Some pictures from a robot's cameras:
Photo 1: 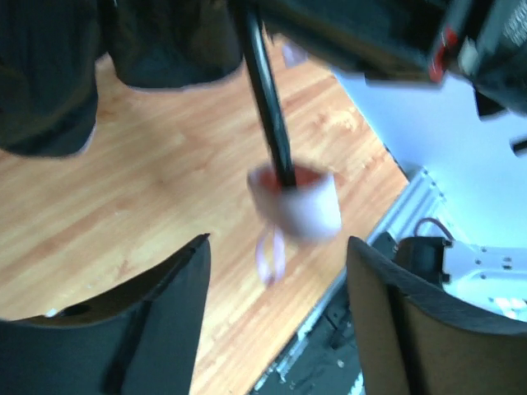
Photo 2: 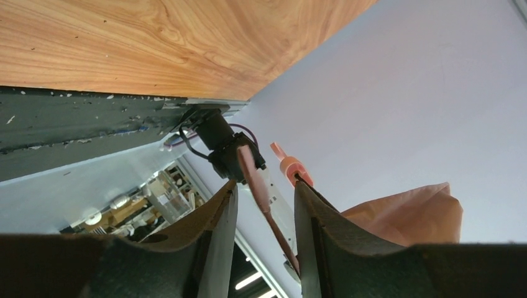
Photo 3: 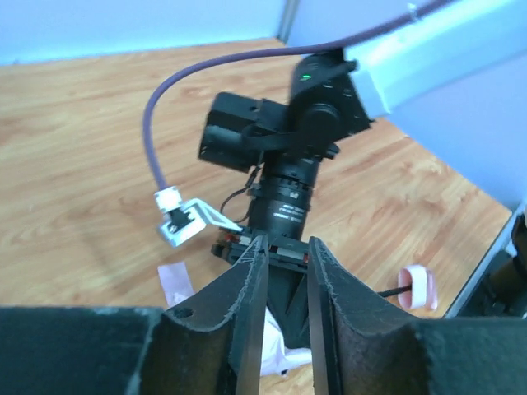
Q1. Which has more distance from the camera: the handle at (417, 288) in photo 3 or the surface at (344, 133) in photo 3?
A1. the handle at (417, 288) in photo 3

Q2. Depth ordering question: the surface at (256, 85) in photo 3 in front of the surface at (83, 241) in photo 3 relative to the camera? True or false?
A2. false

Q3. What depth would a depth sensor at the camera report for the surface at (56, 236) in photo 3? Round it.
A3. ~40 cm

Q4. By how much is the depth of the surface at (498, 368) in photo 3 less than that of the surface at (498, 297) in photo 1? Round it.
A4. 37 cm

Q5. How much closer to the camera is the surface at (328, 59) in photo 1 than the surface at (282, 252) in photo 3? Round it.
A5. 17 cm

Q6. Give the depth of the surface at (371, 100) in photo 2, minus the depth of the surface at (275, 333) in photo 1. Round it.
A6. 32 cm

